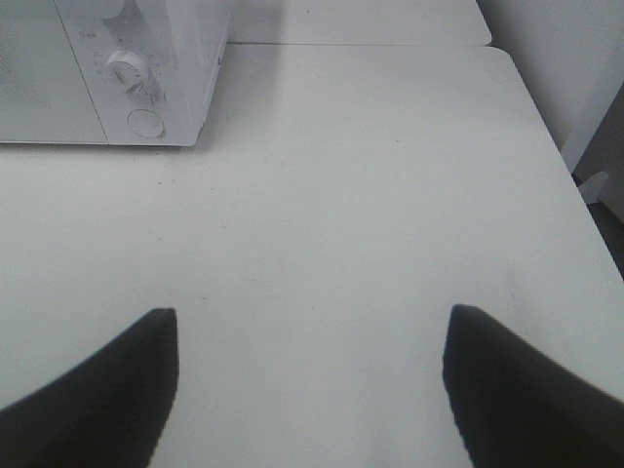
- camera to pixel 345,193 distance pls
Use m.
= 0.497
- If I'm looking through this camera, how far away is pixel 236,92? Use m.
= 0.619
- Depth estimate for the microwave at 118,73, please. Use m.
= 0.440
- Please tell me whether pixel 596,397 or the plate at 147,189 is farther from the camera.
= not in frame
